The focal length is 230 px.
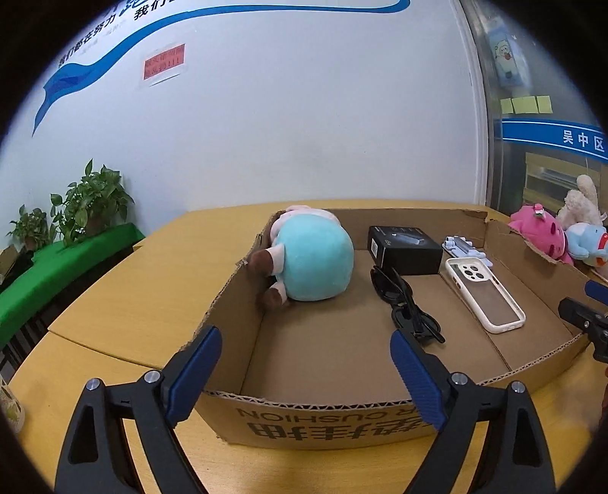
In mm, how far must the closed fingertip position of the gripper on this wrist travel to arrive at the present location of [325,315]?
131

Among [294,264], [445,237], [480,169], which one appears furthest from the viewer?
[480,169]

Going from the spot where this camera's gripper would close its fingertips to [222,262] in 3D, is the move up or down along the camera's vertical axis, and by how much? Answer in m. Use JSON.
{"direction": "up", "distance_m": 0.035}

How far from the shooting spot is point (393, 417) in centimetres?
9.3

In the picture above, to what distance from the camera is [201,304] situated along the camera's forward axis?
0.29 metres

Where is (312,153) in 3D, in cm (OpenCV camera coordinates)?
(2.9, -39.5, 79.2)

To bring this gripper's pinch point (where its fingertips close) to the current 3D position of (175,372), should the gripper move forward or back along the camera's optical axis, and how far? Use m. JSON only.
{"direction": "back", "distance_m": 0.062}

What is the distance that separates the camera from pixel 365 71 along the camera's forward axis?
0.63 metres

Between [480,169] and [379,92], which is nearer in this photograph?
[379,92]

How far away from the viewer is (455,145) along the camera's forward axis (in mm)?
739

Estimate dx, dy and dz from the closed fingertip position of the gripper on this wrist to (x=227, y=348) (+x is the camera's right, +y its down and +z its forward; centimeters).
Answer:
(-5.7, 2.9, 2.7)

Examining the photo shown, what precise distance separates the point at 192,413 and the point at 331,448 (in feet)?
0.38

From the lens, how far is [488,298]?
249 mm

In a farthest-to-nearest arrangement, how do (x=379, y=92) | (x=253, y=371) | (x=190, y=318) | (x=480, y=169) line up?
(x=480, y=169), (x=379, y=92), (x=190, y=318), (x=253, y=371)

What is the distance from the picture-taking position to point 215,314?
0.483 ft

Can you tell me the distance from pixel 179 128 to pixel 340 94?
2.096ft

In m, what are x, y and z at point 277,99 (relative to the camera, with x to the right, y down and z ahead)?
(-0.098, -0.589, 0.699)

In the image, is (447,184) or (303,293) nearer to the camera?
(303,293)

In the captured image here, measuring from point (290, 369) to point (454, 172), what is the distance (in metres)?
1.00

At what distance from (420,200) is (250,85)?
79.6 cm

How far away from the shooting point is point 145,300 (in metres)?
0.30

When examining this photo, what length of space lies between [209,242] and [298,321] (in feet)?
1.15

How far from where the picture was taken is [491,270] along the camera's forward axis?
0.31 meters

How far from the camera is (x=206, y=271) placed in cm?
37.6

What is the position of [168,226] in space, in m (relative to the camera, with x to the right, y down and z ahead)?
(-0.465, -0.122, 0.700)

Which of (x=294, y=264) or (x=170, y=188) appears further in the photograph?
(x=170, y=188)

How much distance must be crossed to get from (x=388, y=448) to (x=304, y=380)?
3.59 inches
